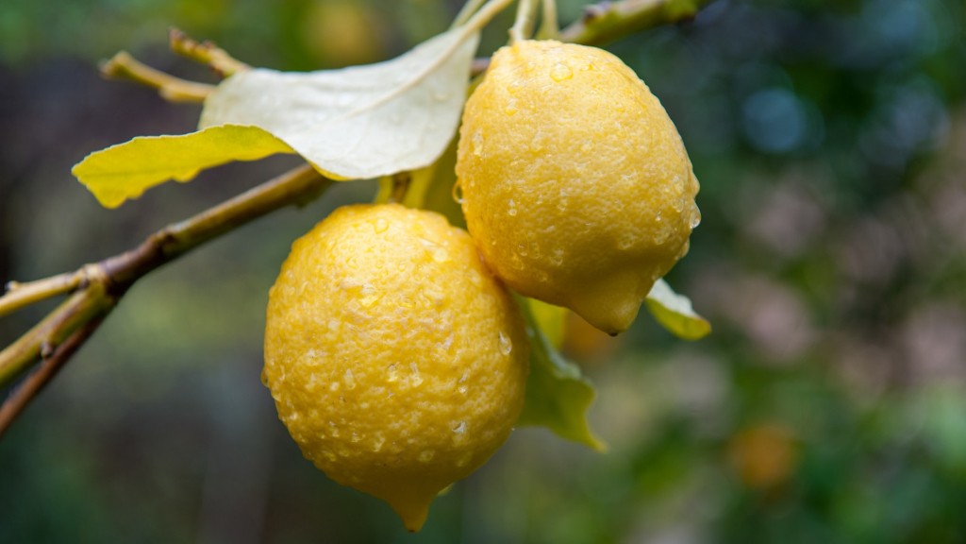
camera to the surface at <284, 365> distance pls
Reply in plain English.

The camera sees the surface at <284, 365> at a depth of 30.0 centimeters.

Which is nearest the camera out of the yellow lemon at <393, 352> and the thin twig at <155, 79>? Reply in plain English.

Looking at the yellow lemon at <393, 352> and the thin twig at <155, 79>, the camera sits closer to the yellow lemon.

Estimate how far from the lens the large whitish leaf at <358, 108> is. Reply in plain English.

The large whitish leaf at <358, 108> is at a depth of 34.3 centimeters.

How much distance separates the camera from the surface at <409, 428>? Reply in plain English.

The scene depth at the surface at <409, 428> is 28.9 centimeters.

Please give distance of the yellow lemon at <393, 352> from the thin twig at <155, 79>. Reply in plain English.

Between the yellow lemon at <393, 352> and the thin twig at <155, 79>, the distance is 13.6 centimeters.

